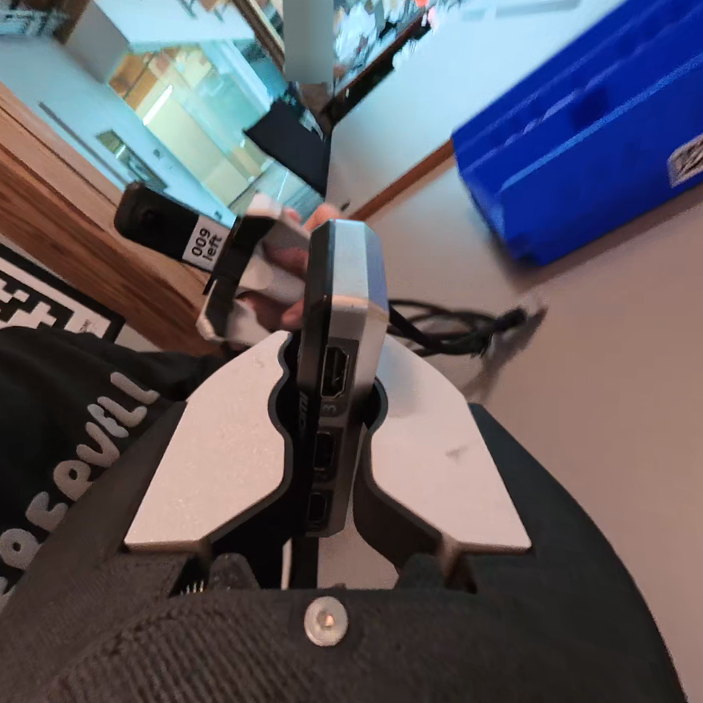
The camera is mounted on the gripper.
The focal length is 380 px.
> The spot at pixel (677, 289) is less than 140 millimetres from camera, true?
no
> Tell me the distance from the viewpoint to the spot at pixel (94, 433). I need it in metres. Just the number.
0.327
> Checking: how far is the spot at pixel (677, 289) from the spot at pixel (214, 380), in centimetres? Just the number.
33.8
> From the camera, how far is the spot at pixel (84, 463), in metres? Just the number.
0.322
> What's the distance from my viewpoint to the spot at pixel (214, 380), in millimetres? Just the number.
99
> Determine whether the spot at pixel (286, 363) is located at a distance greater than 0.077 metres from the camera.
yes
